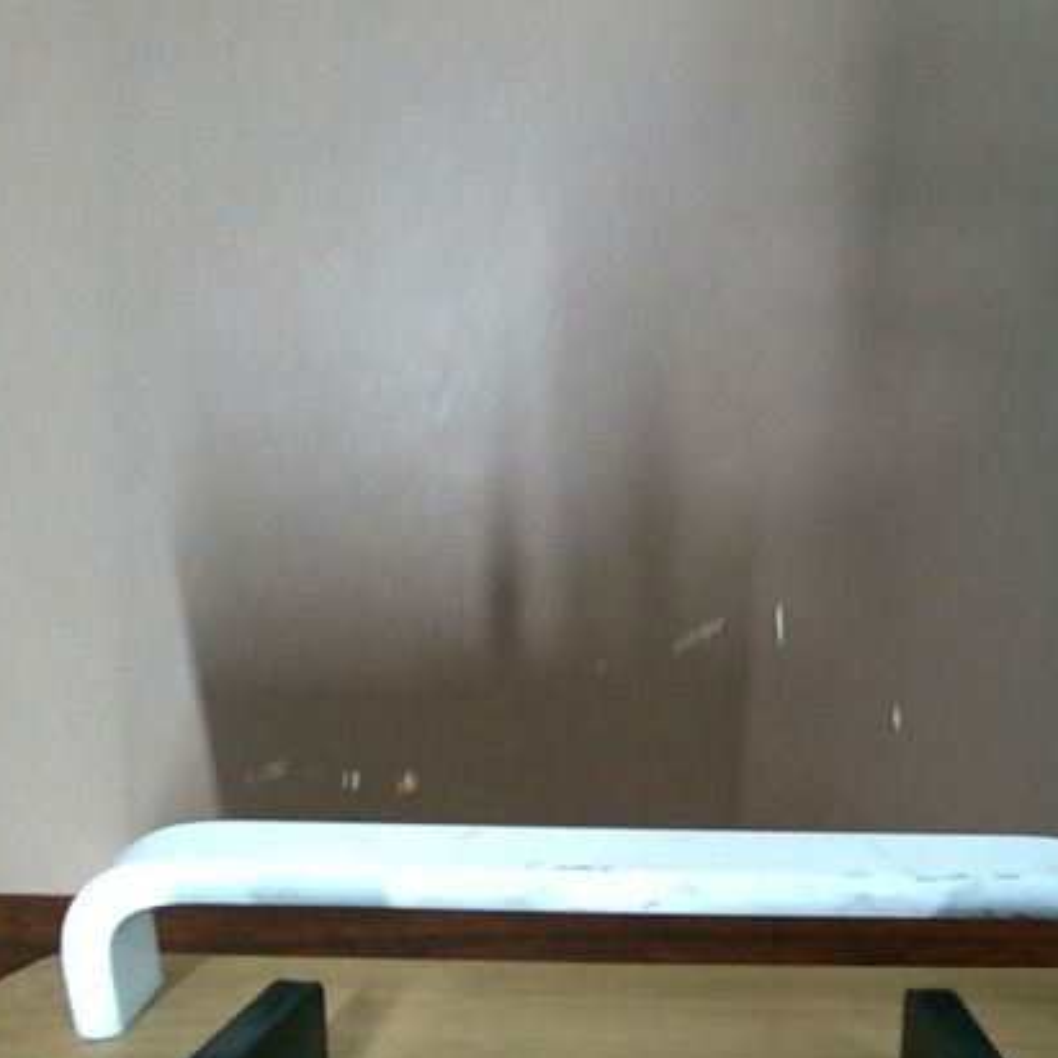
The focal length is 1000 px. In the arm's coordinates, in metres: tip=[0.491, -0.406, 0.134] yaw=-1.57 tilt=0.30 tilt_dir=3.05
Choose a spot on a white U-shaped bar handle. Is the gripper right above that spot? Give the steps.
White U-shaped bar handle: pixel (619, 873)
Where the gripper would land: (653, 657)
Gap right in the picture ≈ 0.001 m
Gap up in the picture ≈ 0.024 m (measured in the arm's xy plane; from this camera angle, the point appears below the landing spot)
Picture right, in the arm's axes = (cos(yaw), sin(yaw)) = (cos(-1.57), sin(-1.57)) = (0.001, -1.000)
Picture up, in the arm's axes = (-sin(yaw), cos(yaw)) = (1.000, 0.001)
Move = gap right × picture right + gap up × picture up = 0.001 × (0.001, -1.000) + 0.024 × (1.000, 0.001) = (0.024, -0.001) m
Target = tip + move = (0.491, -0.406) + (0.024, -0.001) = (0.515, -0.407) m
Distance to move = √(0.024² + (-0.001)²) = 0.024 m
Lined up (within 0.02 m)? 0.024 ≥ 0.02, so no
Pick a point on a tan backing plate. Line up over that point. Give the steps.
Tan backing plate: pixel (619, 1025)
Where the gripper would land: (653, 657)
Gap right in the picture ≈ -0.001 m
Gap up in the picture ≈ -0.012 m
Picture right, in the arm's axes = (cos(yaw), sin(yaw)) = (cos(-1.57), sin(-1.57)) = (0.001, -1.000)
Picture up, in the arm's axes = (-sin(yaw), cos(yaw)) = (1.000, 0.001)
Move = gap right × picture right + gap up × picture up = -0.001 × (0.001, -1.000) + (-0.012) × (1.000, 0.001) = (-0.012, 0.001) m
Target = tip + move = (0.491, -0.406) + (-0.012, 0.001) = (0.479, -0.405) m
Distance to move = √((-0.012)² + 0.001²) = 0.012 m
Lined up already (within 0.02 m)? 0.012 < 0.02, so yes
